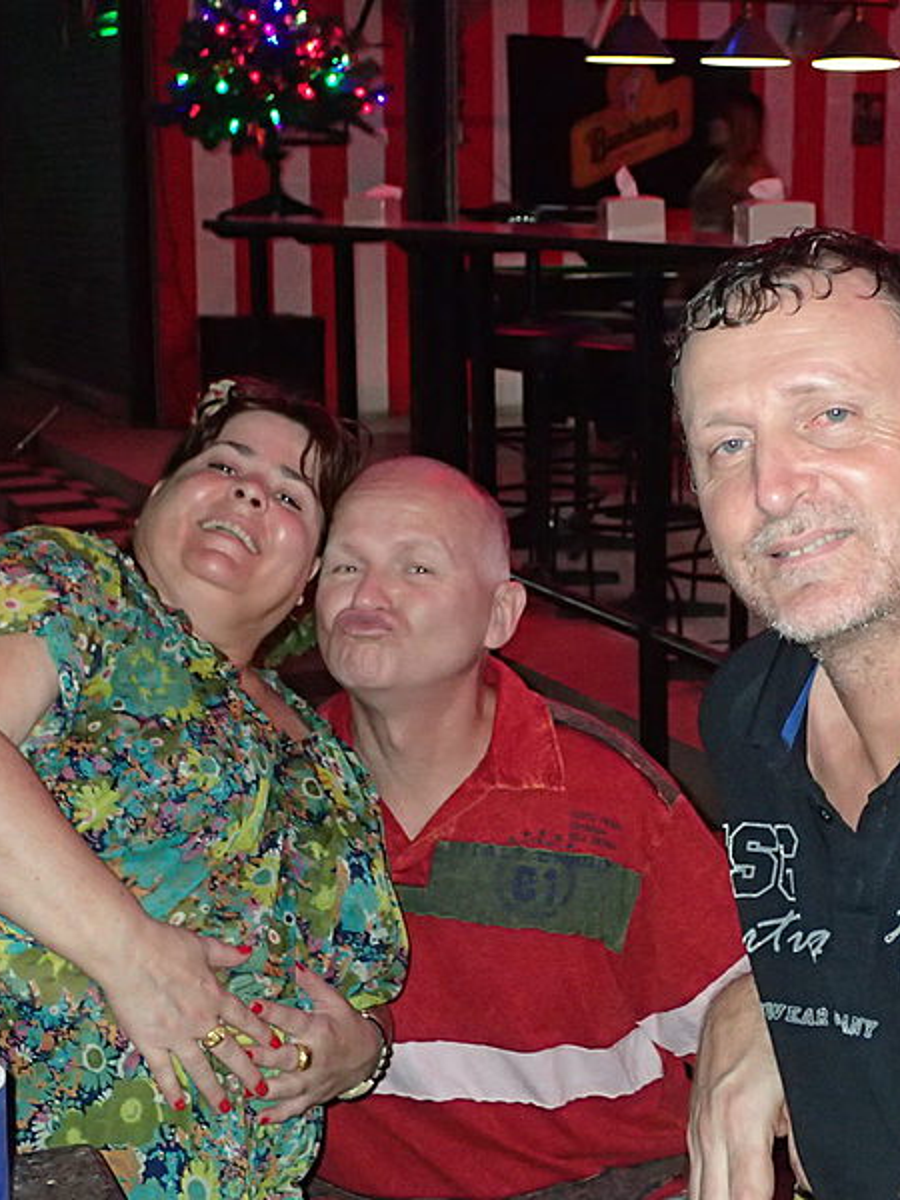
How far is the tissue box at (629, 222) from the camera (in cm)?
433.0
